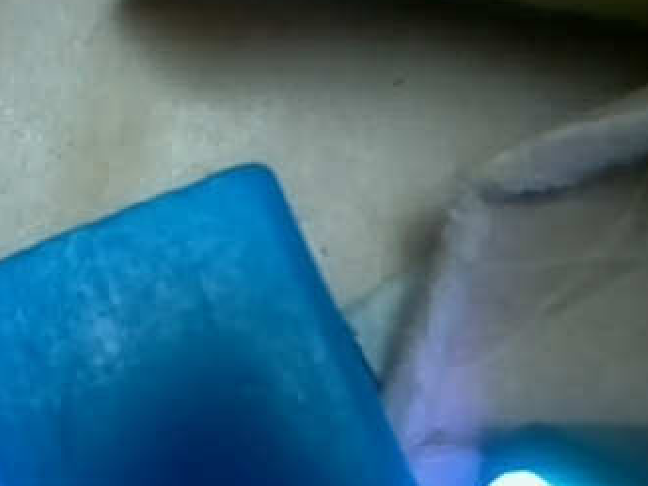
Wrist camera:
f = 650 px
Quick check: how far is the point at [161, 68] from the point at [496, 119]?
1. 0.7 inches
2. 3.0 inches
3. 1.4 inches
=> 3
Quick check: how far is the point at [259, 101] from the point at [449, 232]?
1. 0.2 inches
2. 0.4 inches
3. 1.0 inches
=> 3
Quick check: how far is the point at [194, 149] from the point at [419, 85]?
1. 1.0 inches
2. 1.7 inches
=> 1
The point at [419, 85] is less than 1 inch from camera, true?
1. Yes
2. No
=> 2
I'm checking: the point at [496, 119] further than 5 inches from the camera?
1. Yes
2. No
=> 2
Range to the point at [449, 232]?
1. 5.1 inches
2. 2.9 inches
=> 2
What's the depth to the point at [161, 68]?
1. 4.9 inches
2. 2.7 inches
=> 2
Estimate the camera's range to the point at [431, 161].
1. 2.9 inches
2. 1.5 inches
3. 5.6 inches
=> 1
